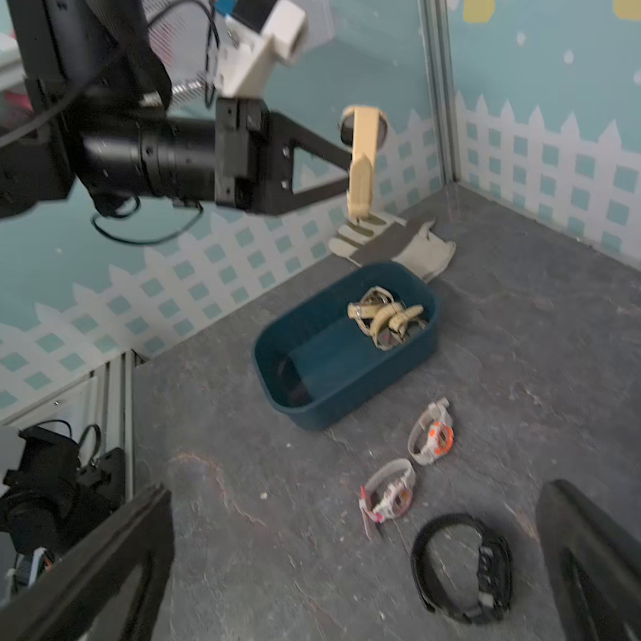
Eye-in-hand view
Where is the black watch near (x=493, y=565) relative to my fingertips, in my own frame? Tell me briefly.
Answer:
It needs 10.8 cm right, 21.6 cm down and 11.4 cm forward.
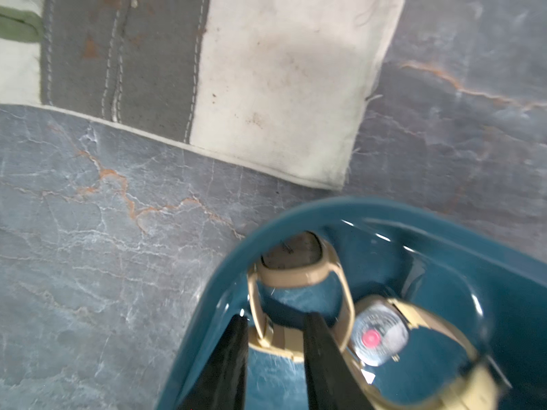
Where is the beige watch near (x=274, y=339) relative to my fingertips, in my own frame? Tell me briefly.
Answer:
It needs 0.1 cm right, 3.1 cm down and 1.6 cm forward.
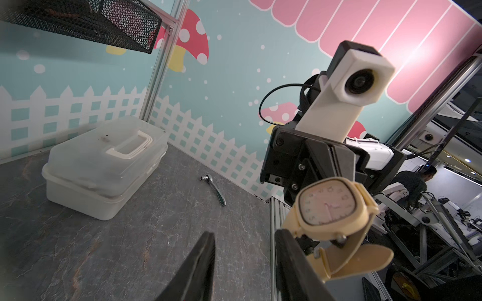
Where is the tan watch near (x=334, y=211) relative to my fingertips, in my own frame? Tell me briefly.
Answer:
It needs 5.0 cm right, 1.6 cm up and 0.5 cm forward.
